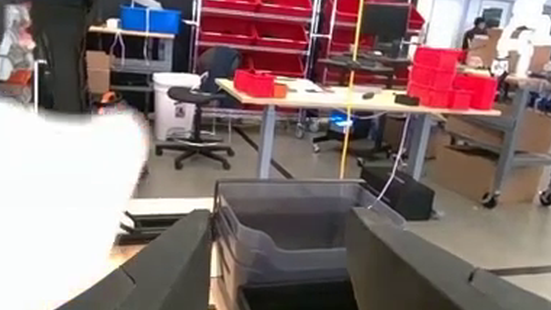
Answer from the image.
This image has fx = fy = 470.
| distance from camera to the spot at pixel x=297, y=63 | 3.742m. |
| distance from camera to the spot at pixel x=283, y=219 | 0.579m. |
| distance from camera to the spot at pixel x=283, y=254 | 0.460m. |
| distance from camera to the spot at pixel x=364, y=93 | 2.872m. |
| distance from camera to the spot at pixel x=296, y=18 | 3.693m. |
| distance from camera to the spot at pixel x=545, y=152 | 3.482m. |
